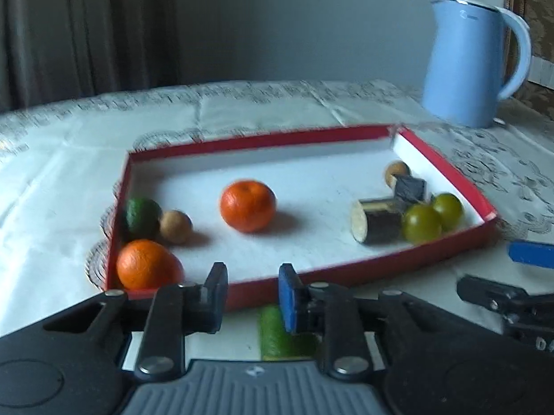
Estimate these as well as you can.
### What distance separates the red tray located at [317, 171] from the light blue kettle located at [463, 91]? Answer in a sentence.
From the red tray located at [317, 171] to the light blue kettle located at [463, 91] it is 35.5 centimeters.

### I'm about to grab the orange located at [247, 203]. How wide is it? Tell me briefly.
The orange located at [247, 203] has a width of 4.3 centimeters.

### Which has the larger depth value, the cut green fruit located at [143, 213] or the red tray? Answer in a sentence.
Looking at the cut green fruit located at [143, 213] and the red tray, the one further back is the red tray.

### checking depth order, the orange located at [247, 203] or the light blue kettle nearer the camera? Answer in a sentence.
In this photo, of the orange located at [247, 203] and the light blue kettle, the one closer to the camera is the orange.

